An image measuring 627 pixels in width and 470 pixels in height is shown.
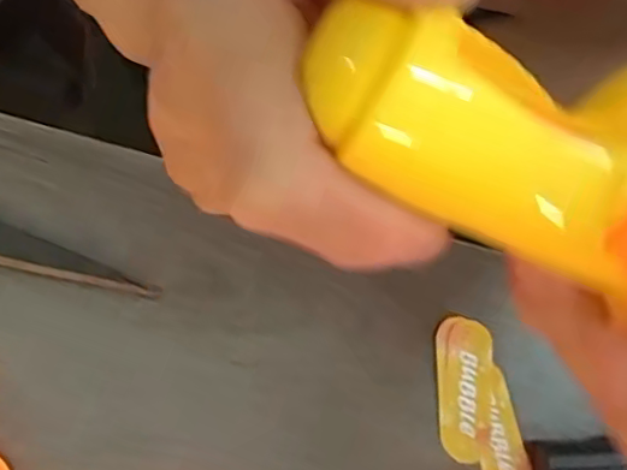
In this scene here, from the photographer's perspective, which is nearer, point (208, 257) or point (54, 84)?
point (208, 257)

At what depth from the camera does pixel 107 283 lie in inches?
10.54

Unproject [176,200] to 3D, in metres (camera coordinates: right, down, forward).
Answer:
(-0.056, -0.015, 0.277)

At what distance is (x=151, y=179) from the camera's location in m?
0.279

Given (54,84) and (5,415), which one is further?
(54,84)

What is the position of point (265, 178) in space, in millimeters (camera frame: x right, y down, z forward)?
(-8, -9, 110)

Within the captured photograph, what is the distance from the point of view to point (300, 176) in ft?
0.365

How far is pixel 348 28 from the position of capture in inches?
4.49

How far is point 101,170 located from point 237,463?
126 millimetres

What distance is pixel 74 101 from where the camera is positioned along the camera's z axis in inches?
38.09

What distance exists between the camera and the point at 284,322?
275 millimetres

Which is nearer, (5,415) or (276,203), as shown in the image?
(276,203)

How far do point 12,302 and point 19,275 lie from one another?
10mm

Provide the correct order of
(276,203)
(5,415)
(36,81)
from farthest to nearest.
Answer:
1. (36,81)
2. (5,415)
3. (276,203)

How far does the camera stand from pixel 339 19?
11.6 cm

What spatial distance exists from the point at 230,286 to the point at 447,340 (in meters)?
0.087

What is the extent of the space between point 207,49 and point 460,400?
203mm

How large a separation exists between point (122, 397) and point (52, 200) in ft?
0.269

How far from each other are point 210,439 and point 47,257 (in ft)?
0.307

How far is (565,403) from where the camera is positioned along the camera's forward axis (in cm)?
28.2

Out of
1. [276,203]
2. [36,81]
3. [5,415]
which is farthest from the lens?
[36,81]

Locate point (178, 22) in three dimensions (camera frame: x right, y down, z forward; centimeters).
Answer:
(-2.5, -4.0, 12.3)

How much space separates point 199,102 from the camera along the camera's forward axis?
123 millimetres
